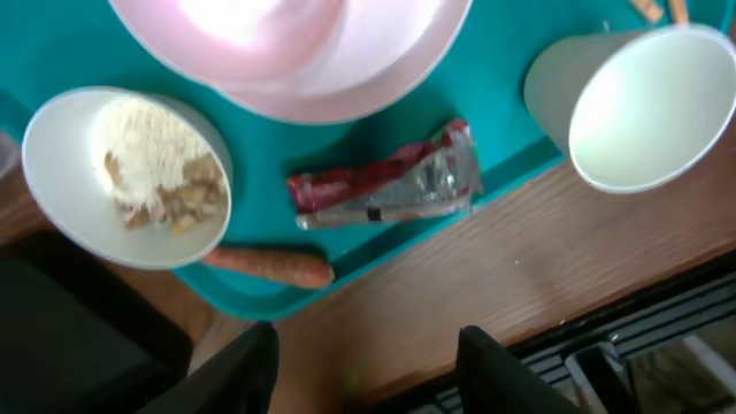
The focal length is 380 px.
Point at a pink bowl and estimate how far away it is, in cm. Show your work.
Position in the image: (236, 44)
Endpoints: (142, 43), (330, 43)
Span in the image = 330 - 142 = 188 px
True span ≈ 10.1 cm
Depth = focal length × true span / span in the image = 380 × 10.1 / 188 = 20.4 cm
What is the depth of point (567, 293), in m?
0.337
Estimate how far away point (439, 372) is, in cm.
38.4
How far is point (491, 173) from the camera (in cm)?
27.3
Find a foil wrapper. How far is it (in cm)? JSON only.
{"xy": [422, 184], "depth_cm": 23.0}
